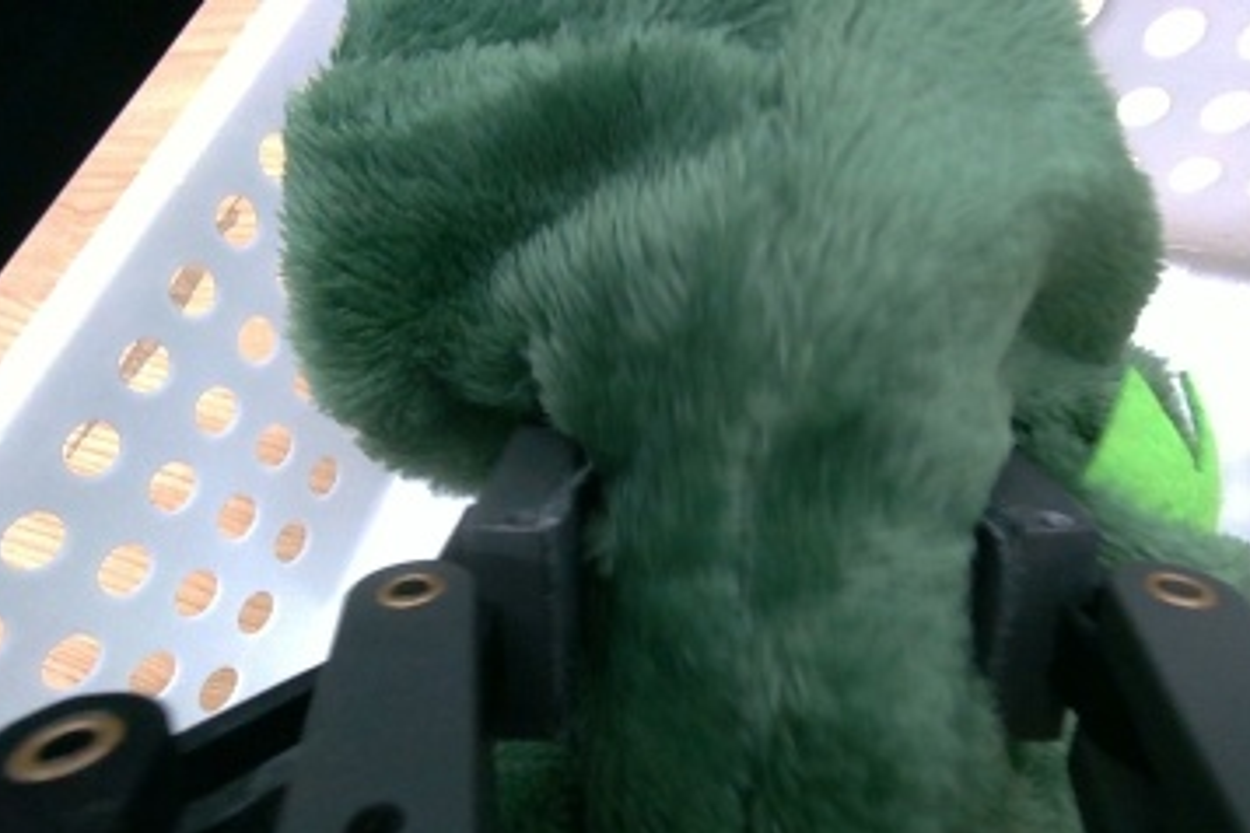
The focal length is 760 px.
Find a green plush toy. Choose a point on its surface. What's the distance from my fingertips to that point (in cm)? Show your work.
Where the fingertips would meet: at (745, 463), depth ≈ 11.2 cm
Green plush toy: at (768, 351), depth ≈ 7.0 cm
Forward = object depth - fingertip depth = 7.0 - 11.2 = -4.2 cm
Right of the fingertips ≈ -0.1 cm
Down from the fingertips ≈ -1.3 cm
Total distance = √(forward² + right² + down²) = √((-4.2)² + (-0.1)² + (-1.3)²) = 4.4 cm
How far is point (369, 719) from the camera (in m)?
0.054
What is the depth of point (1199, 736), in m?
0.052
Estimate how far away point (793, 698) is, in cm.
6.7
